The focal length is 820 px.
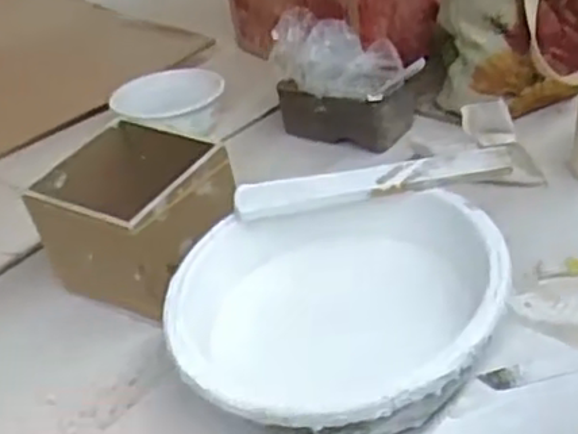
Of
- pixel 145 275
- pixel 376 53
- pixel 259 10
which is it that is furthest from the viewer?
pixel 259 10

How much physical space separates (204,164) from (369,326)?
0.18 m

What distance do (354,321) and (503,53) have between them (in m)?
0.34

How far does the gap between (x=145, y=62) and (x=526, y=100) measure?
47.1 centimetres

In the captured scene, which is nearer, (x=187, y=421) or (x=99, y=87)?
(x=187, y=421)

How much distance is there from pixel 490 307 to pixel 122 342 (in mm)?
305

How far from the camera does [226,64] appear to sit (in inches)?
42.59

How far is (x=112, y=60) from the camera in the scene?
3.400 ft

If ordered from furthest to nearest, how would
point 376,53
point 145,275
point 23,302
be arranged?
point 376,53 → point 23,302 → point 145,275

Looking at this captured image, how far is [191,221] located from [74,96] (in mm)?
406

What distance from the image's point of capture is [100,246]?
0.64 meters

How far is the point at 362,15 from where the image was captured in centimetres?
83.6

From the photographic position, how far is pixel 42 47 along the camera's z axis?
1091 millimetres

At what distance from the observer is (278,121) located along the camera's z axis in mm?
878

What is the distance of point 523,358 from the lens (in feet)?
1.78

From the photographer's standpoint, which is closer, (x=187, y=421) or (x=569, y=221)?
(x=187, y=421)

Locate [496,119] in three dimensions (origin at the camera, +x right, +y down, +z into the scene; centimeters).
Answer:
(19.0, -8.9, 73.6)

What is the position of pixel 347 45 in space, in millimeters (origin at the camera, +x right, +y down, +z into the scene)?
(59, -170, 813)

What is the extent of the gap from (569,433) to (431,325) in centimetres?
11.6

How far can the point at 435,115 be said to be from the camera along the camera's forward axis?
87.0 cm

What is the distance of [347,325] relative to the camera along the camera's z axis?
576 millimetres

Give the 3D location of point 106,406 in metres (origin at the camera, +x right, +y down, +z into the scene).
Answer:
(-0.128, 0.134, 0.602)

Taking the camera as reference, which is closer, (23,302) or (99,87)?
(23,302)
